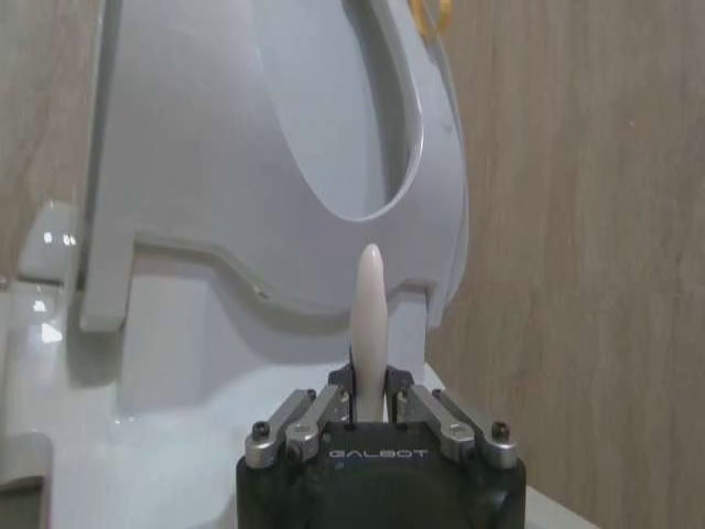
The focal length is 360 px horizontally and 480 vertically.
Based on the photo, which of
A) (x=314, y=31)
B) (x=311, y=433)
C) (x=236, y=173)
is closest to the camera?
(x=311, y=433)

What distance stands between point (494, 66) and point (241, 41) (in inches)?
26.10

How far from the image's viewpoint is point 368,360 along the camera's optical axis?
0.191 meters

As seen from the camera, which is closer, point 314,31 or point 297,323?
point 297,323

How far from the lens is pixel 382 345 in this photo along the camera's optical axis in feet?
0.631

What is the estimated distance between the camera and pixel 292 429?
0.423ft

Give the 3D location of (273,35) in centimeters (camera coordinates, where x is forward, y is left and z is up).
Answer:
(35.7, 8.3, 17.4)

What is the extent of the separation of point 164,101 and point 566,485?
0.709 meters

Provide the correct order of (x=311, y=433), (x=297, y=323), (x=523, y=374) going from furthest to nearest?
(x=523, y=374) > (x=297, y=323) > (x=311, y=433)

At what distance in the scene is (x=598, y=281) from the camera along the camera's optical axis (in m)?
0.590

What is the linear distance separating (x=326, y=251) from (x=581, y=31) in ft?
2.061

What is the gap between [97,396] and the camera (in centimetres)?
22.3

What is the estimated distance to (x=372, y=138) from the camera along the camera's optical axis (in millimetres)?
440

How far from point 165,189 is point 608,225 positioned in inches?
25.51

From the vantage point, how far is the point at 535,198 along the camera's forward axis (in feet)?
2.209

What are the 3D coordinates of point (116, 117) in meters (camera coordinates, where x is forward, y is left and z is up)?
(0.206, 0.139, 0.065)

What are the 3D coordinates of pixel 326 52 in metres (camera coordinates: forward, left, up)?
(0.408, 0.034, 0.185)

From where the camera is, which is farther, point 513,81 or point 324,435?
point 513,81

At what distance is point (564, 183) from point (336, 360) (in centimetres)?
51.7

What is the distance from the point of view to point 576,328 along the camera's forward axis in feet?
1.999

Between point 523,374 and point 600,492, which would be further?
point 523,374

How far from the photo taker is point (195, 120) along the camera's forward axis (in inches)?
9.18

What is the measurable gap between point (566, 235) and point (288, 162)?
556 mm
